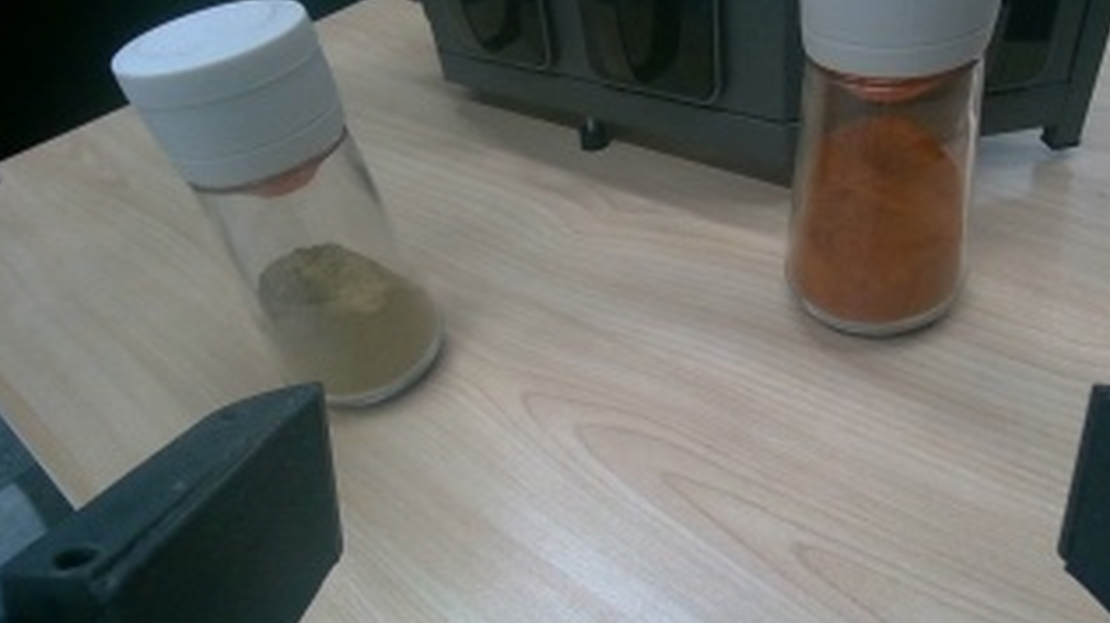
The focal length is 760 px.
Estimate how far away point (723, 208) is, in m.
0.375
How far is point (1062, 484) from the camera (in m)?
0.236
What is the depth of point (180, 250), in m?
0.421
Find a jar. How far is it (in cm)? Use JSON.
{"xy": [225, 71], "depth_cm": 21.1}
